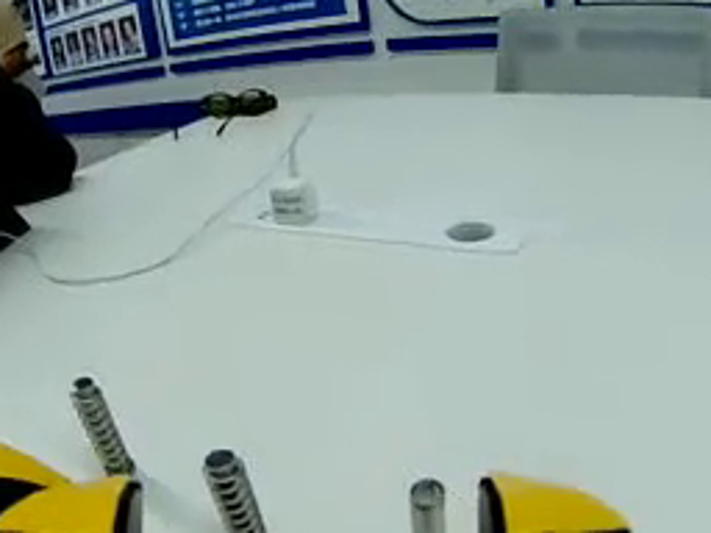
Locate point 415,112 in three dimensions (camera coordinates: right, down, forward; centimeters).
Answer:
(10.0, -25.2, 93.4)

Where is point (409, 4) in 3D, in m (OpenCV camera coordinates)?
(0.225, -1.021, 2.119)

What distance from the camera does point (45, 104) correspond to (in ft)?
11.545

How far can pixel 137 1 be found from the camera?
8.937ft

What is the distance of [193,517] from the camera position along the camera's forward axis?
0.245 metres

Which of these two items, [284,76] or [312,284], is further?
[284,76]

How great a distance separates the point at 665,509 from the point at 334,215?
0.414m

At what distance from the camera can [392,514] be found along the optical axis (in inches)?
9.35

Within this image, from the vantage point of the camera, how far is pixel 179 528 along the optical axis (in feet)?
0.783

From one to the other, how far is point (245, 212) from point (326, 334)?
0.868ft

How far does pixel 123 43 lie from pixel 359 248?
9.866 ft

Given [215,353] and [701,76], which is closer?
[215,353]

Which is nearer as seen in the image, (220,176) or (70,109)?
(220,176)

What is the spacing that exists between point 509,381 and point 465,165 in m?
0.392

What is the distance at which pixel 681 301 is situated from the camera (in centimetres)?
34.5

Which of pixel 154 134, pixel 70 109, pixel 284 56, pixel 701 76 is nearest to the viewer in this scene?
pixel 701 76

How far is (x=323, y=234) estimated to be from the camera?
1.716 ft

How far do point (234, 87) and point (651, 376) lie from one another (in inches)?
106.51

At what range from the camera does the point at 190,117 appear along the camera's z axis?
295.3cm

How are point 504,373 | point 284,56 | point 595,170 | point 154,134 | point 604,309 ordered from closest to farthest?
point 504,373 < point 604,309 < point 595,170 < point 284,56 < point 154,134

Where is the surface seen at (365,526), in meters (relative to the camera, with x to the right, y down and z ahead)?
(0.006, 0.112, 0.234)

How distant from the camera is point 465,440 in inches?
10.80

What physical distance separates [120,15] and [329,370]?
313.7cm
